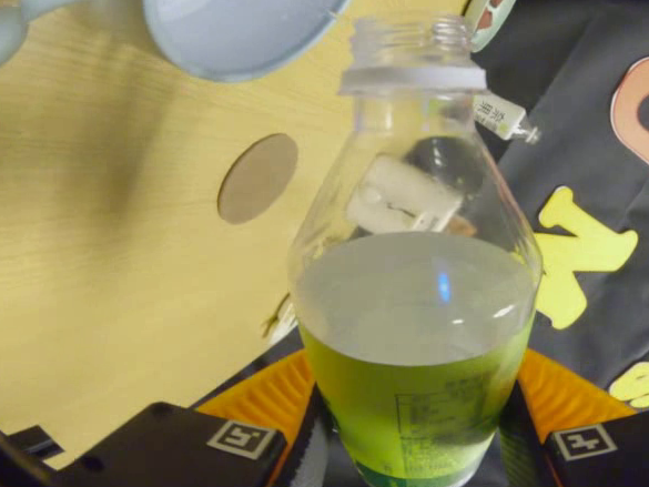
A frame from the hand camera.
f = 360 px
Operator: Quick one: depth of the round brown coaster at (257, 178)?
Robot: 437 millimetres.
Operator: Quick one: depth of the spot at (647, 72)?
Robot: 461 millimetres.
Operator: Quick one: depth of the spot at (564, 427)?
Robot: 69 millimetres.
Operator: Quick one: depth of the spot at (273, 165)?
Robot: 445 millimetres.
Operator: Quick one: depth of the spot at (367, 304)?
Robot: 77 millimetres.
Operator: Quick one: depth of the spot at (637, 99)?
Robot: 500 millimetres.
